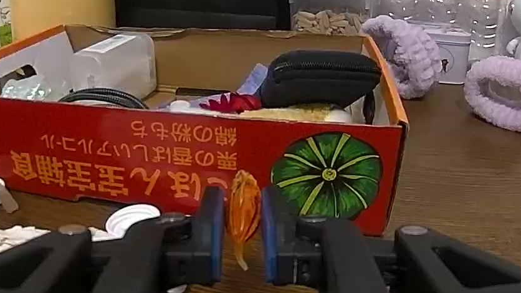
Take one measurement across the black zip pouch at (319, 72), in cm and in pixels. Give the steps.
Real size ≈ 3.4 cm
Edge pixels: (319, 49), (319, 102)
Size in pixels = 102 - 49 = 53 px
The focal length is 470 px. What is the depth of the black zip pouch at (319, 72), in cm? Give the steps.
Distance = focal length × real size / size in pixels = 470 × 3.4 / 53 = 30.2 cm
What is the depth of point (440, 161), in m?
0.337
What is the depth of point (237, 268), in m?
0.225
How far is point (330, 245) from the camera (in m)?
0.086
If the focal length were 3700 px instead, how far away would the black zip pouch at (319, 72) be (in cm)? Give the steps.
Distance = focal length × real size / size in pixels = 3700 × 3.4 / 53 = 237.4 cm
